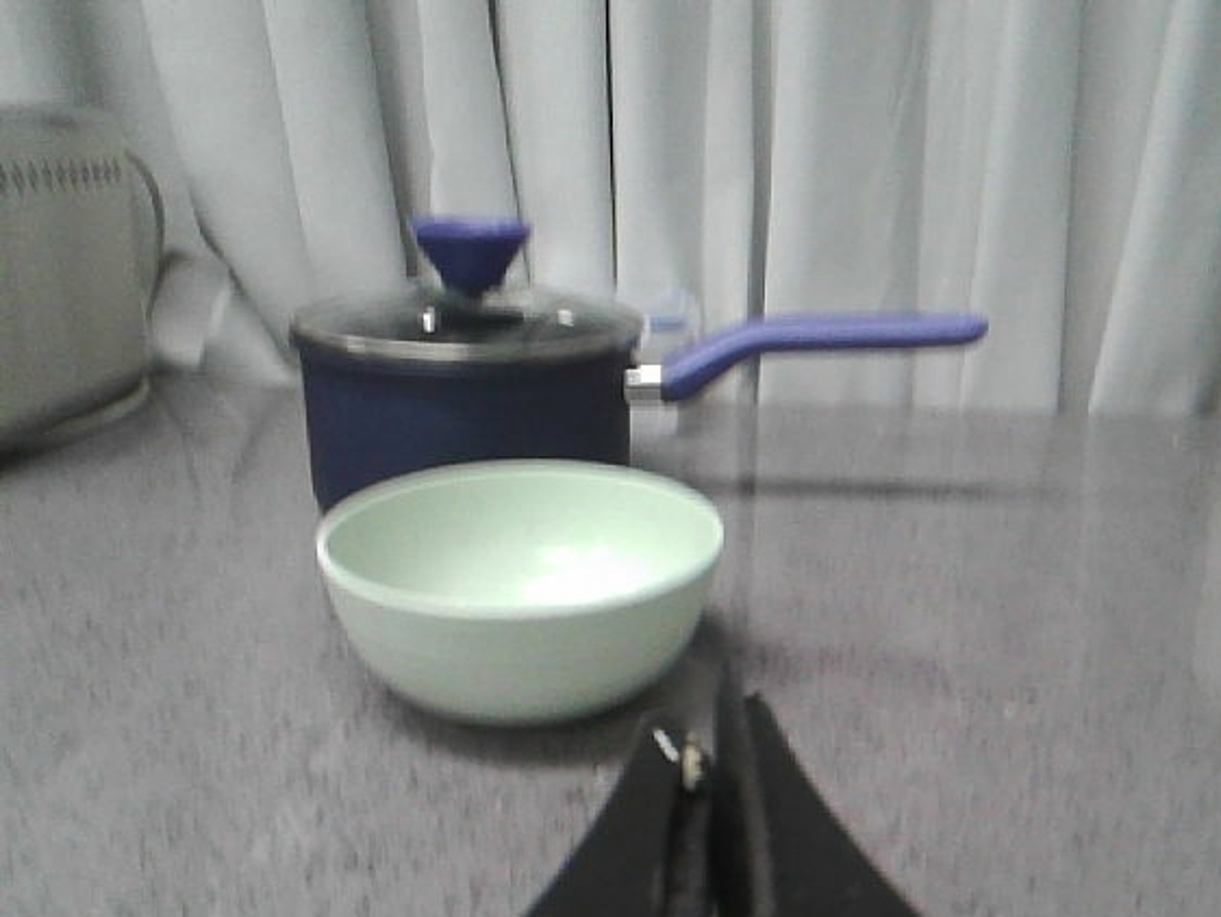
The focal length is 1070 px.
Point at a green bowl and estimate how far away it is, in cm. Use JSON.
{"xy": [513, 592], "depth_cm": 41.4}
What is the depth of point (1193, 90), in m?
0.67
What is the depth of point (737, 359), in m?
0.50
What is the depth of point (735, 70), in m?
0.69
